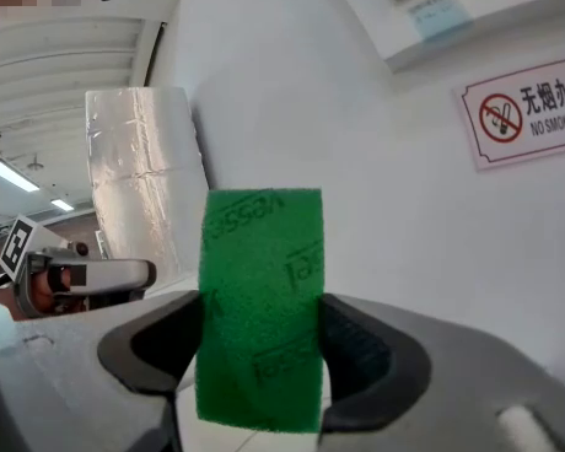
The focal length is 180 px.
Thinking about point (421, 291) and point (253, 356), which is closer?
point (253, 356)

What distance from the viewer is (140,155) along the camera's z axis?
0.457 m

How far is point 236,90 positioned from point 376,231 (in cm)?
51.6

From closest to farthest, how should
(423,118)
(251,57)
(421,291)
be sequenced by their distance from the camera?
1. (423,118)
2. (421,291)
3. (251,57)

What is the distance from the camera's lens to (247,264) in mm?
96

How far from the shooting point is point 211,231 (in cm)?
9.7

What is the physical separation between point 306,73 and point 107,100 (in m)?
0.634

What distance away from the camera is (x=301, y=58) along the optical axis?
11.62 inches

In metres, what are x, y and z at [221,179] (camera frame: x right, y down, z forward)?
(-0.213, -0.160, 0.613)

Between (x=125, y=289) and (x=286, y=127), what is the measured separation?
0.408 metres

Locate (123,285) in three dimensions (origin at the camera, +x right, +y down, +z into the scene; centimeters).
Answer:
(-13.9, 5.8, 13.0)

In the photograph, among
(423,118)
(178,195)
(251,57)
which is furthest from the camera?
(178,195)

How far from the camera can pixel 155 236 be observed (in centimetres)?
48.9

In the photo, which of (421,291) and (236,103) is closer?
(421,291)

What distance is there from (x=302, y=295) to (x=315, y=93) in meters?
0.373

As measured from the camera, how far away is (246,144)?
1.576 feet

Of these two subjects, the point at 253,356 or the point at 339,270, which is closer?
the point at 253,356

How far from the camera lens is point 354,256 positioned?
0.375 metres

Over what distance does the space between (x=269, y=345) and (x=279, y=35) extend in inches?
21.25

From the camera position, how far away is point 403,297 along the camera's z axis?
1.058 feet

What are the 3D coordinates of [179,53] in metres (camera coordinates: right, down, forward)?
(-0.494, -0.849, 0.594)

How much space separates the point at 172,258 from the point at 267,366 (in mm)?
547

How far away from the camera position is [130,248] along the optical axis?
439 millimetres
